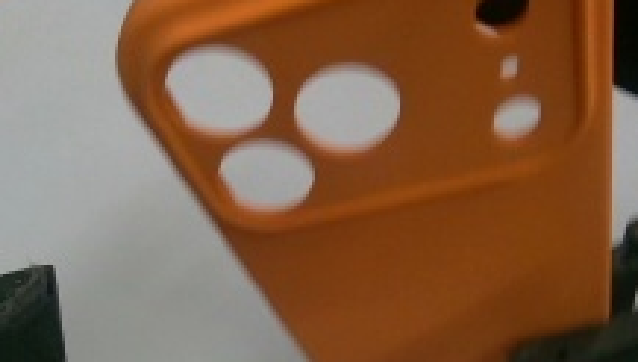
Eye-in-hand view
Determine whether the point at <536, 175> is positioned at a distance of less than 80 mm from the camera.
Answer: no
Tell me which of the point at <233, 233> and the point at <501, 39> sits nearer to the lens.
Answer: point at <501, 39>
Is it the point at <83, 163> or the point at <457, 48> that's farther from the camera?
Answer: point at <83, 163>
